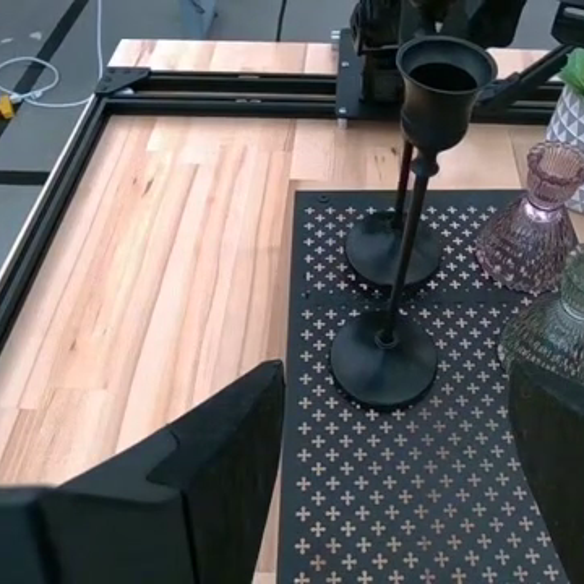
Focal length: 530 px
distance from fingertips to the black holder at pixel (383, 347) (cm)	22
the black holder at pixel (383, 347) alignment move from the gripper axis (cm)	1 to the right, then 9 down
